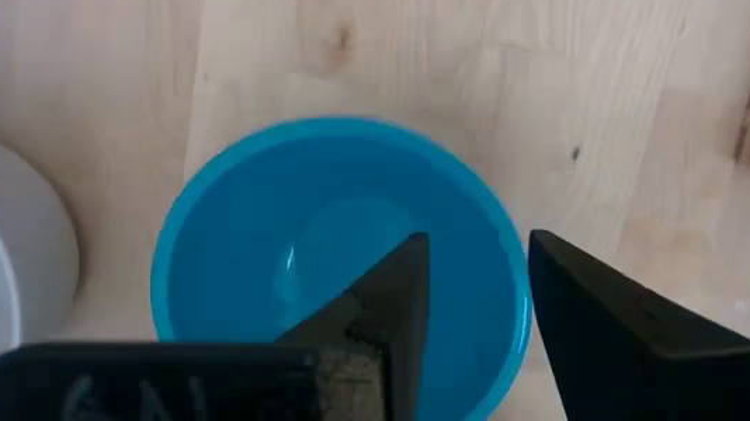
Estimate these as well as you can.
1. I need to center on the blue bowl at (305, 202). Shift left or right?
The answer is left.
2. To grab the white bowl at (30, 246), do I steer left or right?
Left, as far as I can tell.
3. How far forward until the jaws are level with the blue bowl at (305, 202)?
The blue bowl at (305, 202): 112 mm.
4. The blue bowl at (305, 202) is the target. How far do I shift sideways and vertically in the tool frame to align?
In the end effector's frame, pointing the fingers straight at the blue bowl at (305, 202) calls for a shift of 75 mm to the left and 39 mm down.
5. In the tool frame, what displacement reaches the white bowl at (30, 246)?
The gripper should go 191 mm to the left, 46 mm down and 80 mm forward.
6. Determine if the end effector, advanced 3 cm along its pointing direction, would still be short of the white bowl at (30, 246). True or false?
True
